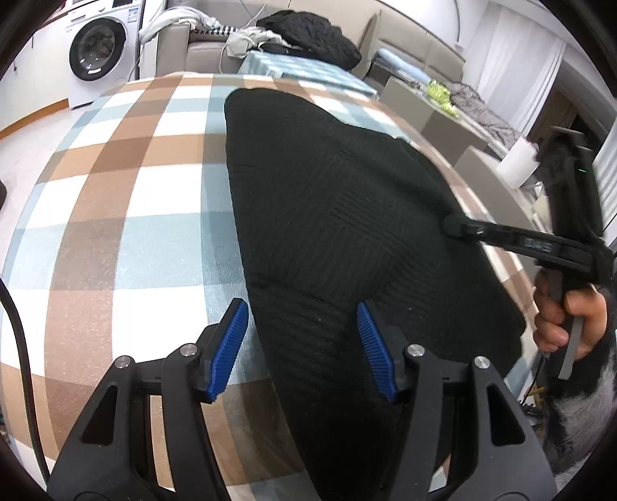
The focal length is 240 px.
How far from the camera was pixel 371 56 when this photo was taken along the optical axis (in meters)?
1.987

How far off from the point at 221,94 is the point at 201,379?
0.436 meters

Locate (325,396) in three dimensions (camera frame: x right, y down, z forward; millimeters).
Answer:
(12, 79, 103)

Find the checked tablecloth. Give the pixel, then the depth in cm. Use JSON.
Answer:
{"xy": [127, 215], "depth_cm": 16.4}

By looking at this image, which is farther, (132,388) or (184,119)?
(184,119)

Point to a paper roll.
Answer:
[517, 165]

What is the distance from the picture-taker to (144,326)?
0.123 meters

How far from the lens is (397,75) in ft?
6.168

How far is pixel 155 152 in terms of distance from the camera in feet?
0.719

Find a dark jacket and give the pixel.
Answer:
(312,34)

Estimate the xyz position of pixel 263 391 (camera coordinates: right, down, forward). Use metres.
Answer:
(-0.023, 0.091, 0.123)

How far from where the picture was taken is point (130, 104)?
276 mm

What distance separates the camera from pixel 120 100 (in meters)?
0.280

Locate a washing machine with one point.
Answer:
(96, 58)

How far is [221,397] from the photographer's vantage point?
0.113 meters

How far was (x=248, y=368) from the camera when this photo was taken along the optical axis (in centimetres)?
13.0

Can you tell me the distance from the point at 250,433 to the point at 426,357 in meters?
0.110

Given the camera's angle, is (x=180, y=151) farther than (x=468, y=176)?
No

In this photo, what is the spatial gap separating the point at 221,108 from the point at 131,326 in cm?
32.9

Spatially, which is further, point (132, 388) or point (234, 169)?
point (234, 169)

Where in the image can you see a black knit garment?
(331, 215)

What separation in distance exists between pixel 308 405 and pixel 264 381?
0.037 m
